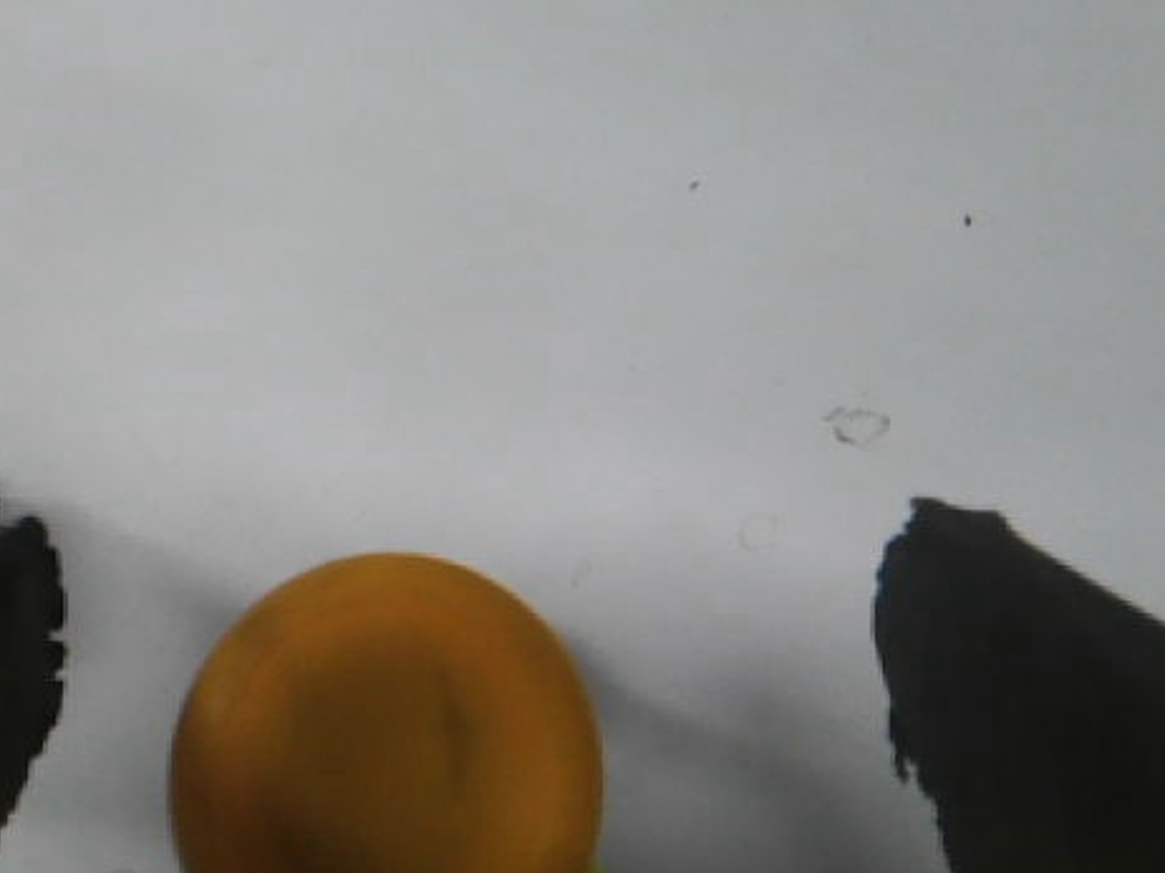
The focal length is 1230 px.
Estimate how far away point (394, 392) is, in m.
0.197
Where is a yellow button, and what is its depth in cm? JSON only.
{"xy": [384, 768], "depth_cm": 10.8}
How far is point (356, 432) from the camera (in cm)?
19.5
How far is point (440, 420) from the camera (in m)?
0.195
